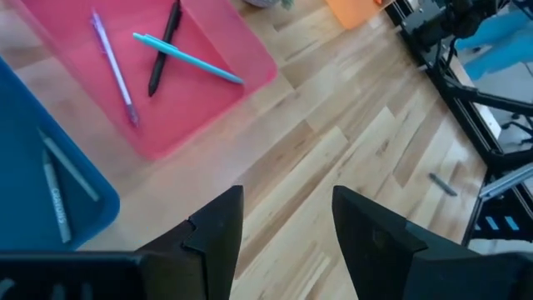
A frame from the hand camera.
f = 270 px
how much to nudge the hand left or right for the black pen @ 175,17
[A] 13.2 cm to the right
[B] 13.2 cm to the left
[B]
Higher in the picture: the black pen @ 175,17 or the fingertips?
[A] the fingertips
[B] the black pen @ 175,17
[B]
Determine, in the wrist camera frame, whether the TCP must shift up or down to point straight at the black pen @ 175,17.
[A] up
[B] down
[A]
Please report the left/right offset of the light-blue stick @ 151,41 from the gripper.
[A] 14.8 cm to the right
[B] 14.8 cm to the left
[B]
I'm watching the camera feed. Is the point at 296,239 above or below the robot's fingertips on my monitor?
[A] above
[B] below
[B]
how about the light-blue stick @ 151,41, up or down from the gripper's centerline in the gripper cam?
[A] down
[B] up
[B]
